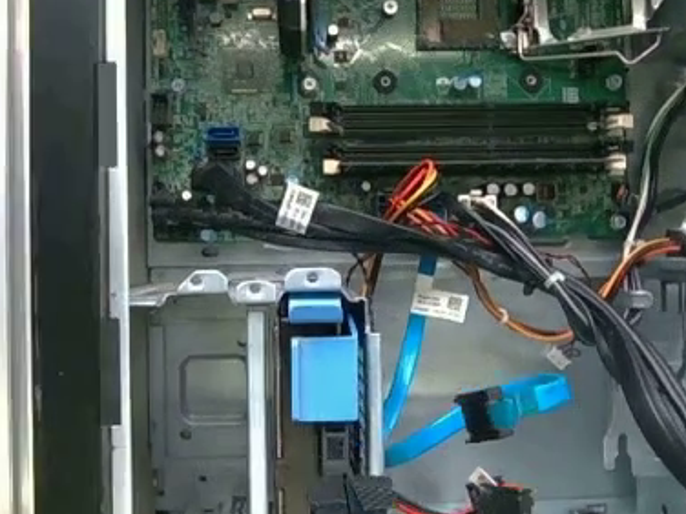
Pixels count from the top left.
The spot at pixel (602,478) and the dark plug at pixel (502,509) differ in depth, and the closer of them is the dark plug at pixel (502,509).
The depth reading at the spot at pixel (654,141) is 37.5 centimeters.
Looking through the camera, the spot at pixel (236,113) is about 36.2 centimeters away.
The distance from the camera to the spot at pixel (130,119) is 32.6 centimeters.
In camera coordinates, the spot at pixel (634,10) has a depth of 35.2 centimeters.
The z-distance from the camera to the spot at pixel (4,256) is 37.3 centimeters.
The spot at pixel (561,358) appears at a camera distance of 38.9 centimeters.
